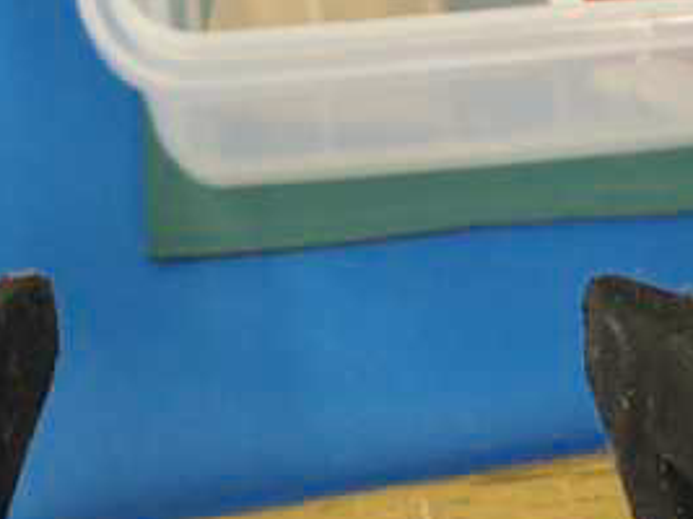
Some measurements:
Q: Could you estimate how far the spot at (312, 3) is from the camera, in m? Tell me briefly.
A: Maybe 0.352 m.
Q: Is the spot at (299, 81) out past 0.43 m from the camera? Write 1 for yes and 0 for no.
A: 0
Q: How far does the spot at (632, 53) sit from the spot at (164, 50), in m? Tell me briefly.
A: About 0.076 m, straight-line.
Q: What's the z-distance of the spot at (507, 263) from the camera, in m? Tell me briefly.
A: About 0.334 m from the camera.
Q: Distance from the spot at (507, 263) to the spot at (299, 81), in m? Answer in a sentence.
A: That's roughly 0.082 m.
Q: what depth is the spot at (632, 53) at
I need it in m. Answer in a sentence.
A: That's 0.276 m.
